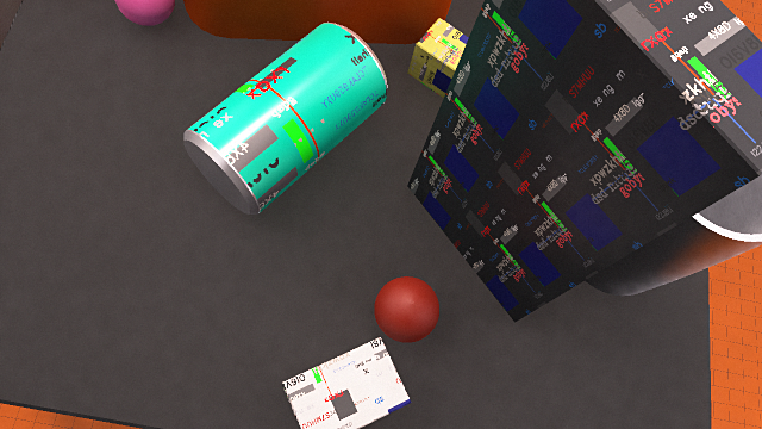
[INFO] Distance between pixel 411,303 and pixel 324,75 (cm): 15
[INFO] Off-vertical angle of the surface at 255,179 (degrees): 42
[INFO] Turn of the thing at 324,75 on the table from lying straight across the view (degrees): 47
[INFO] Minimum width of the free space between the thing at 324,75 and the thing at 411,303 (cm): 9
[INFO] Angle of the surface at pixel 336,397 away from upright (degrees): 90
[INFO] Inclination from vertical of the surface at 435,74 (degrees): 0
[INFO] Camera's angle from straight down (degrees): 21
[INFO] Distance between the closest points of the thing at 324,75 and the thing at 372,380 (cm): 10
